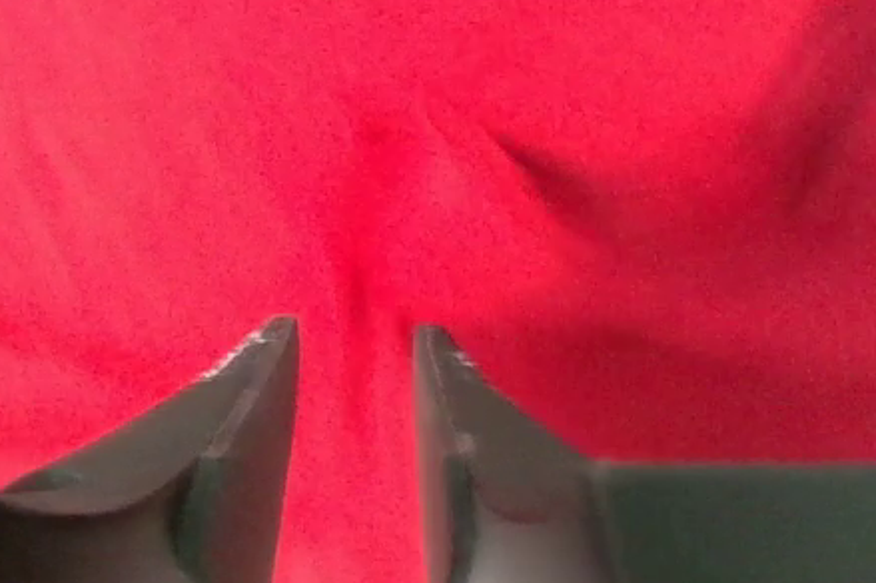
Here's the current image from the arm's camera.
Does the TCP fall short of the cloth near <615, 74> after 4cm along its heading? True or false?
True.
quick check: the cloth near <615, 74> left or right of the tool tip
Right.
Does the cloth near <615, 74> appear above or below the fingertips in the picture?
Above.
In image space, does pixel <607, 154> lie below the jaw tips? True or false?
False.
